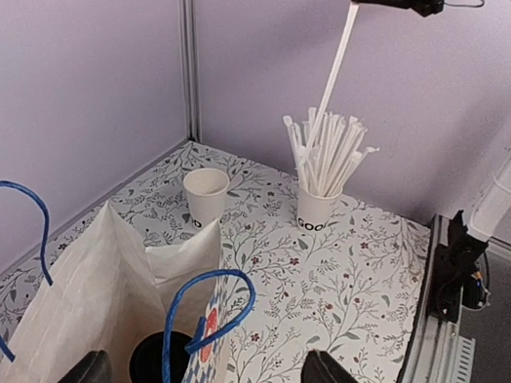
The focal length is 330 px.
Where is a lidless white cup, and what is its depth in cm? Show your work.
Location: (314, 210)
Opposite edges: (297, 209), (332, 212)
Size in pixels = sqrt((332 - 297)**2 + (212 - 209)**2) = 35 px
Actual size ~ 7.0 cm
Depth = focal length * actual size / size in pixels = 330 * 7.0 / 35 = 66.0 cm
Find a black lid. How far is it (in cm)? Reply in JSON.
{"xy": [145, 363], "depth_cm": 33.6}
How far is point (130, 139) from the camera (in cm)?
81.0
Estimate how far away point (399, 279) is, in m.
0.561
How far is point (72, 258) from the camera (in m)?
0.288
